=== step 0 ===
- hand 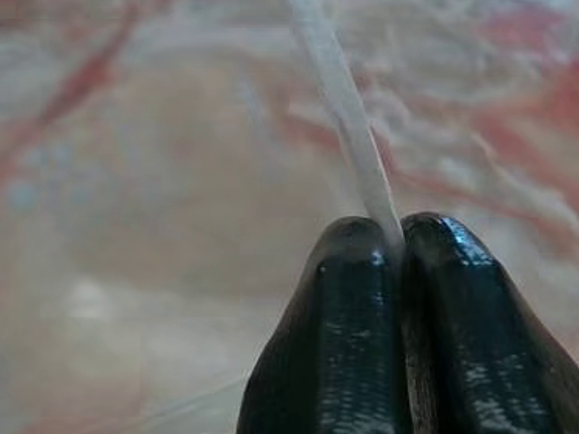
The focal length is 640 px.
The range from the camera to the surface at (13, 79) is 13.3 inches.
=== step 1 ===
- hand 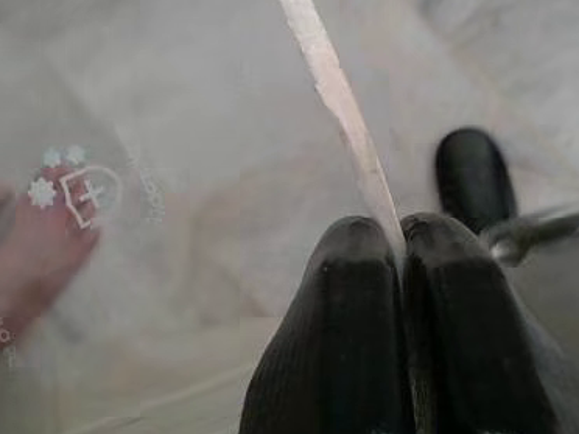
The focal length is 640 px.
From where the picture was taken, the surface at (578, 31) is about 23.2 inches away.
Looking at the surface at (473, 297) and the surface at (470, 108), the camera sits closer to the surface at (473, 297).
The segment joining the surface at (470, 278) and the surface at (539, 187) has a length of 23.2 inches.
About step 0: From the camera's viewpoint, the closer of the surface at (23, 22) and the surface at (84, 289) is the surface at (84, 289).
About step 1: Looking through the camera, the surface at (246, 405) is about 2.8 inches away.
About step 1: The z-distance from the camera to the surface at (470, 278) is 2.9 inches.
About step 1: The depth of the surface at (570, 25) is 23.3 inches.
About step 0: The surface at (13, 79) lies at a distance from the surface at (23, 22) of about 3.2 inches.
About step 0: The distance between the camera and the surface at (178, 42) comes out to 14.1 inches.
